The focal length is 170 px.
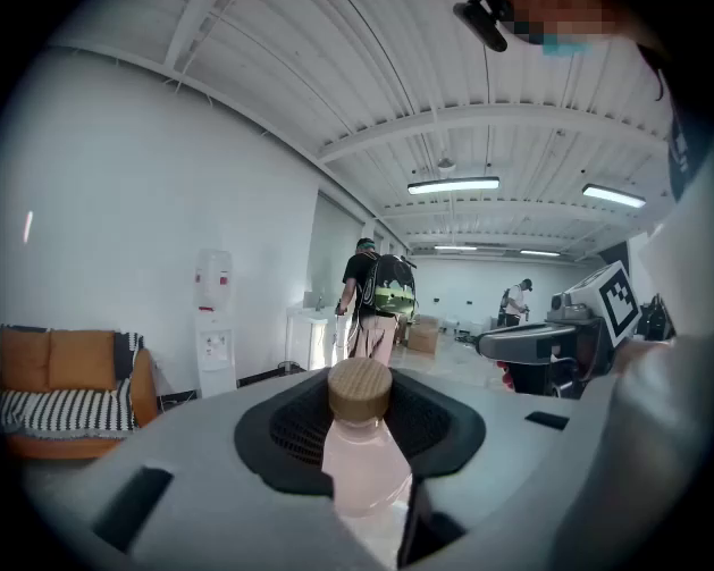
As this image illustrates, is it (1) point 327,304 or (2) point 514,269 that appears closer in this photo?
(1) point 327,304

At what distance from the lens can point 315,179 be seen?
6.838 ft

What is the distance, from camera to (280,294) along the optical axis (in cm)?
183.5

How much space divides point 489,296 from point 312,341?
5456 millimetres

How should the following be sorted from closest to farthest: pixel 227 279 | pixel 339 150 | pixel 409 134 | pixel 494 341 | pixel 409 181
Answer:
pixel 494 341
pixel 227 279
pixel 409 134
pixel 339 150
pixel 409 181

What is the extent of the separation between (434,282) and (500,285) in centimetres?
213.3

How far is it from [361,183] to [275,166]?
1.504m

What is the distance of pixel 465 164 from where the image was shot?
1.733m

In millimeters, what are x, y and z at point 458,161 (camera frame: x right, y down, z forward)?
(1313, -1610, 1740)

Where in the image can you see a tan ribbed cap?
(359, 391)

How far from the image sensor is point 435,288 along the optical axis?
535.5 centimetres

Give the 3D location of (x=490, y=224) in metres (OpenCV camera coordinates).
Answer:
(3.156, -1.445, 3.297)

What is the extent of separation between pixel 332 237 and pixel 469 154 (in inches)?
90.52

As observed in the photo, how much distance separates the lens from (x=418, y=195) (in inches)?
110.65

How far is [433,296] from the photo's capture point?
5373 mm

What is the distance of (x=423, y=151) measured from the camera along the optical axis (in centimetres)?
171.9

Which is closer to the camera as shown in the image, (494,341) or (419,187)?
(494,341)

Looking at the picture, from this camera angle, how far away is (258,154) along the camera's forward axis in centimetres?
136.7
